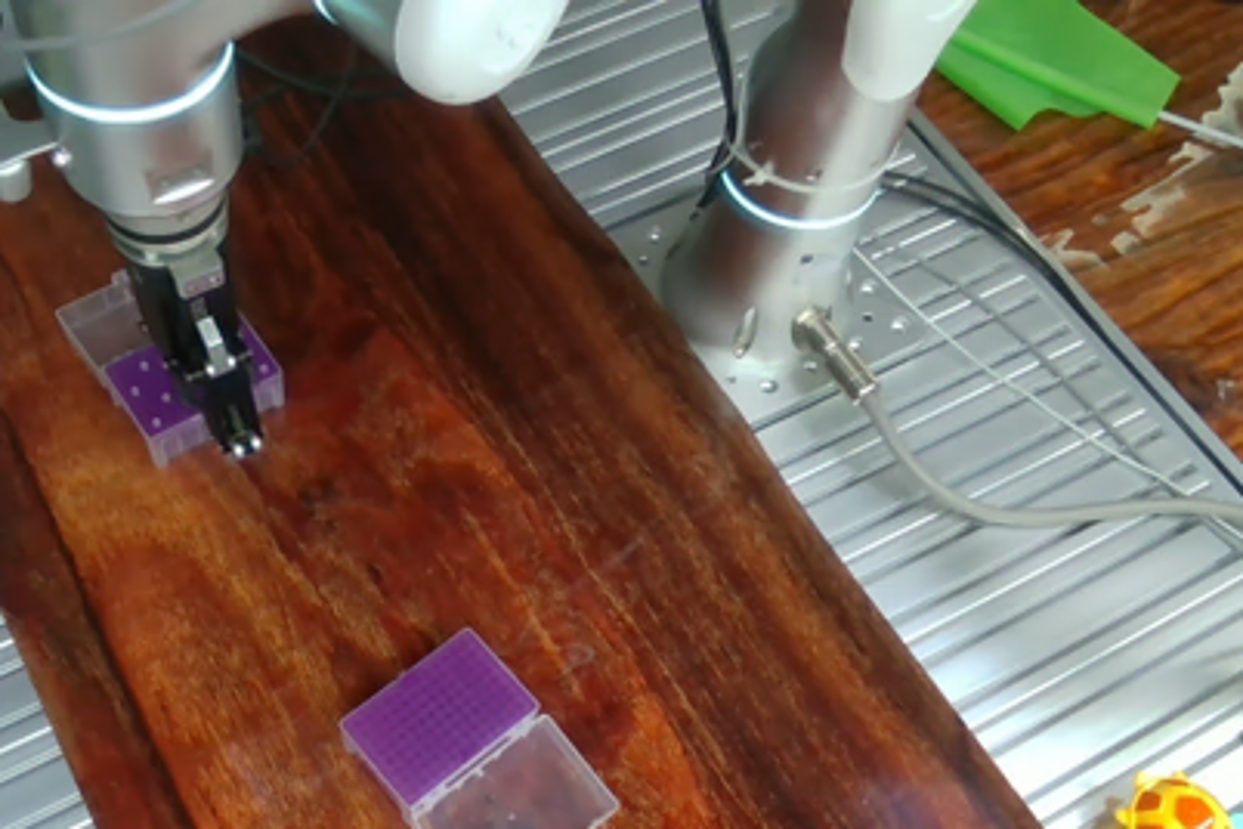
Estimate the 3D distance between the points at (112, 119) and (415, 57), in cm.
16.0
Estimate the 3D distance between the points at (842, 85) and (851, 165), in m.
0.082
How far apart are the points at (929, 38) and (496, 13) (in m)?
0.442
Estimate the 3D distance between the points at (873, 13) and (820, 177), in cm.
16.2
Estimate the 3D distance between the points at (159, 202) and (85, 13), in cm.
12.4
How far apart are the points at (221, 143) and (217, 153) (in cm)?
0.5
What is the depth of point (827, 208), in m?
1.063
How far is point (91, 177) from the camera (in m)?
0.721
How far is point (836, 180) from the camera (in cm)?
103.7
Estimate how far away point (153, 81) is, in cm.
66.2
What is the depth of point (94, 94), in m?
0.664
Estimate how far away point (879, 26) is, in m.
0.892
